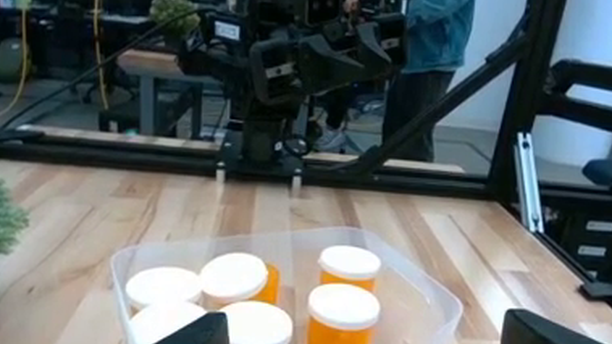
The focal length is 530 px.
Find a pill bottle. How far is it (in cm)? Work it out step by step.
Pixel: (349, 264)
Opposite edges: (318, 261), (379, 271)
Size in pixels = sqrt((379 - 318)^2 + (271 - 261)^2) = 62 px
Physical size ≈ 4.6 cm
Distance = focal length * physical size / size in pixels = 530 * 4.6 / 62 = 39.3 cm
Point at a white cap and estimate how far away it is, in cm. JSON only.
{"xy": [260, 328], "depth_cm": 31.1}
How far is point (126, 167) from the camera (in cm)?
76.3
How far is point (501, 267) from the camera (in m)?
0.597
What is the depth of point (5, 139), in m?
0.768
